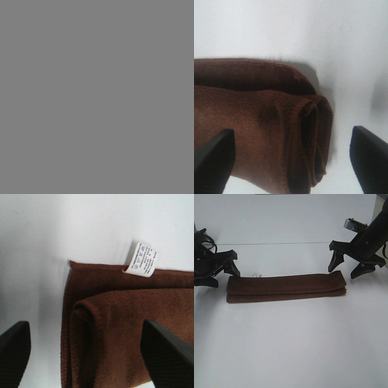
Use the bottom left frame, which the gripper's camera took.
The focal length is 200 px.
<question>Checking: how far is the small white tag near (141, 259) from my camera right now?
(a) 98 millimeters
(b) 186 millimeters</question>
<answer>(b)</answer>
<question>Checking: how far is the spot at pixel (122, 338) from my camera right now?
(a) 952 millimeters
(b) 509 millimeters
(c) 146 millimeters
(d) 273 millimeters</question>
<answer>(c)</answer>
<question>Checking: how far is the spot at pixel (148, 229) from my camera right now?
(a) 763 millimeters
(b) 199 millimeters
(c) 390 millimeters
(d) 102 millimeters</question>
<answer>(b)</answer>
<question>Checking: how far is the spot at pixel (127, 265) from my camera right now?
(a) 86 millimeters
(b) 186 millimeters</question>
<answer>(b)</answer>
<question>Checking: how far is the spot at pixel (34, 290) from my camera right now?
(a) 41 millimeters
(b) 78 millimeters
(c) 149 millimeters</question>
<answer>(c)</answer>
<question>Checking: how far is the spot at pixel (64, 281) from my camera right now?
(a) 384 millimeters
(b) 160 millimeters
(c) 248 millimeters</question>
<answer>(b)</answer>
